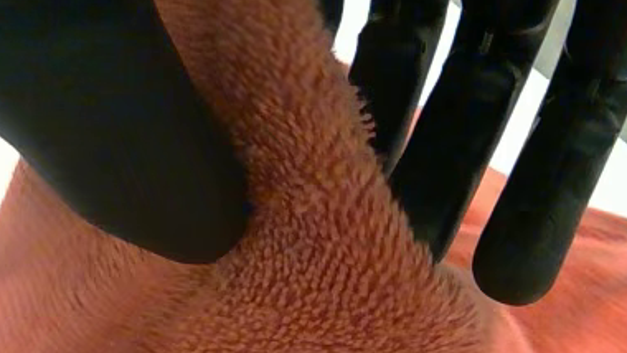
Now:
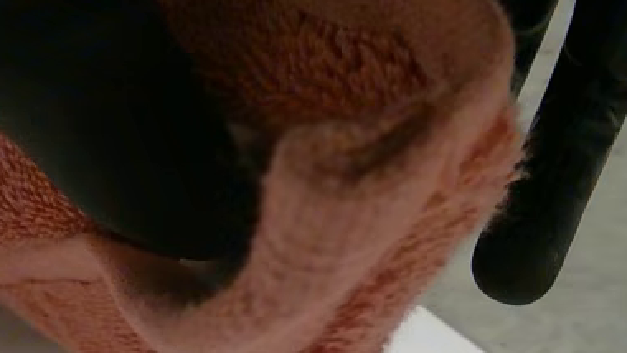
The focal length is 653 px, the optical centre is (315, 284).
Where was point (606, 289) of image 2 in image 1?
out of view
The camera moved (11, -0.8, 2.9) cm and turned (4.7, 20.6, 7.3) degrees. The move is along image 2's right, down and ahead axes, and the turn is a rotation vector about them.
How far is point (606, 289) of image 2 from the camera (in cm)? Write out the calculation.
Same point in image 1: out of view, so can't triangulate
Depth ~ 67.9 cm
